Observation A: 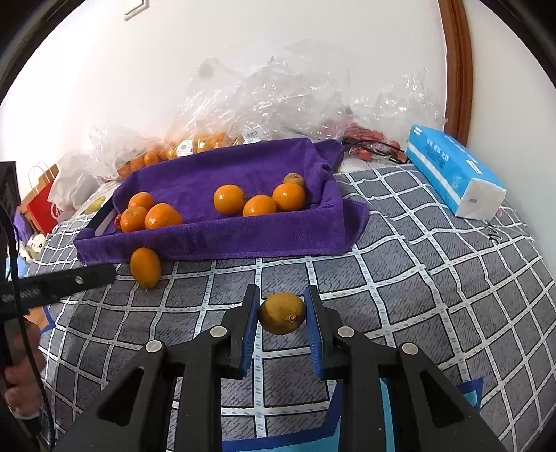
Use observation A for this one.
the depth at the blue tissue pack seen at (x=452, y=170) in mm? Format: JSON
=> {"answer_mm": 179}
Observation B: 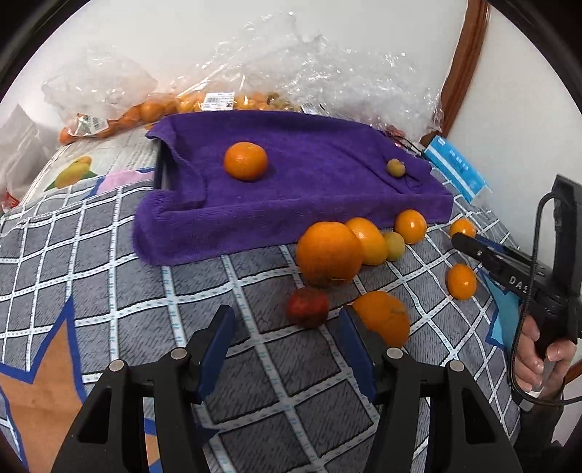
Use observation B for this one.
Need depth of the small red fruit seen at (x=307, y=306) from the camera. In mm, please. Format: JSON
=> {"answer_mm": 118}
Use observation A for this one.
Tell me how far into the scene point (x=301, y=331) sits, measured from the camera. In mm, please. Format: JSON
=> {"answer_mm": 131}
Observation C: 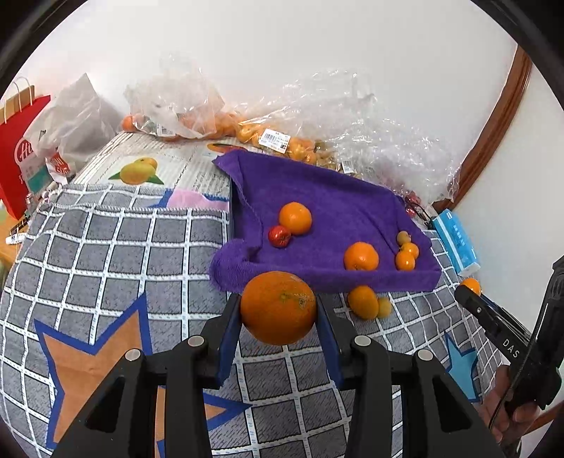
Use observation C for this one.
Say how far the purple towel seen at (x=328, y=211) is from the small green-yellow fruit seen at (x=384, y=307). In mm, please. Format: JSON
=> {"answer_mm": 168}
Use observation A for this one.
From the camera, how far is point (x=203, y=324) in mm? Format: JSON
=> {"answer_mm": 138}
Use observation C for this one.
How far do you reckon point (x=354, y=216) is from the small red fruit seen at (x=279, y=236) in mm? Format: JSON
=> {"answer_mm": 172}
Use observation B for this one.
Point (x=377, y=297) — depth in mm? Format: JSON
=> {"answer_mm": 119}
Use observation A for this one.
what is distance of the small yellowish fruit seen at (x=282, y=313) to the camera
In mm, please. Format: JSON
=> {"answer_mm": 103}
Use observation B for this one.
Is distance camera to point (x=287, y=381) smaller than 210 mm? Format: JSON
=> {"answer": true}
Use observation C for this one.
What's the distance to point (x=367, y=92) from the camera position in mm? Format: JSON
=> {"answer_mm": 382}
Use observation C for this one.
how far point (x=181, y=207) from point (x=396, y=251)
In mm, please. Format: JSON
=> {"answer_mm": 324}
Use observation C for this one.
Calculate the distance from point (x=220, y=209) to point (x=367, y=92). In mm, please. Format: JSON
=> {"answer_mm": 440}
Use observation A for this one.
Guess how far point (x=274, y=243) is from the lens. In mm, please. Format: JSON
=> {"answer_mm": 177}
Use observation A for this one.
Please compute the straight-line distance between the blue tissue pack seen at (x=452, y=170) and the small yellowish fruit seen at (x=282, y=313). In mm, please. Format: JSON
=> {"answer_mm": 239}
